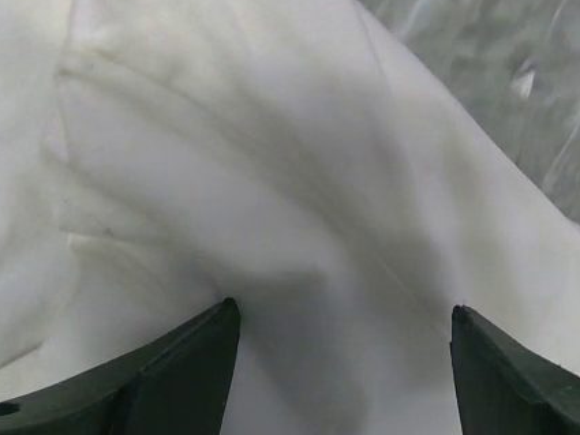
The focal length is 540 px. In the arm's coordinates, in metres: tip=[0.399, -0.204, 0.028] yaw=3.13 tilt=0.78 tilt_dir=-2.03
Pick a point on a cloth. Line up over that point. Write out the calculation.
Cloth: at (175, 120)
Where the gripper would land: (324, 302)
Offset right in the picture ≈ -0.041 m
Offset up in the picture ≈ 0.053 m
Picture right, in the arm's axes = (cos(yaw), sin(yaw)) = (cos(3.13), sin(3.13)) = (-1.000, 0.012)
Picture up, in the arm's axes = (-sin(yaw), cos(yaw)) = (-0.012, -1.000)
Move = offset right × picture right + offset up × picture up = -0.041 × (-1.000, 0.012) + 0.053 × (-0.012, -1.000) = (0.040, -0.053) m
Goal = tip + move = (0.399, -0.204) + (0.040, -0.053) = (0.439, -0.257) m
Length of the move = √(0.040² + (-0.053)²) = 0.066 m
Lined up before moving (within 0.02 m)? 0.066 ≥ 0.02, so no
